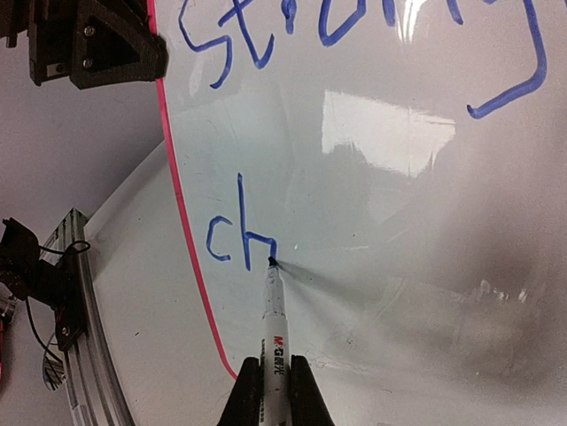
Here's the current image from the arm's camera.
[INFO] nearer of the point at (543, 239) and the point at (324, 229): The point at (543, 239).
[INFO] the point at (425, 362) z-depth: 109 mm.
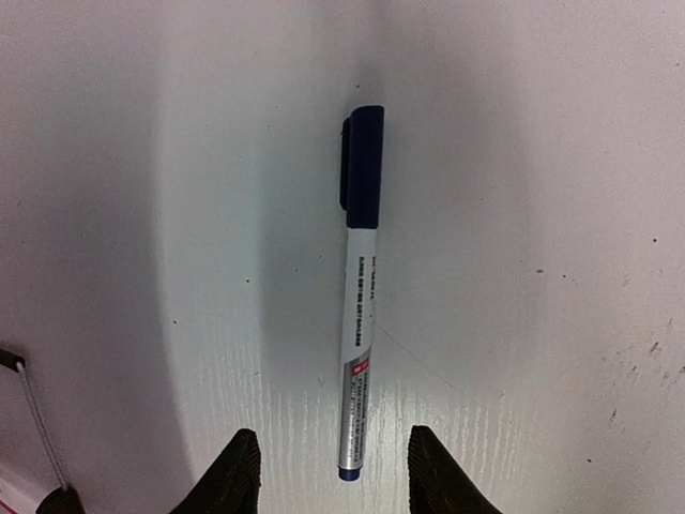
[INFO] the point at (302, 332) z-depth: 139 mm.
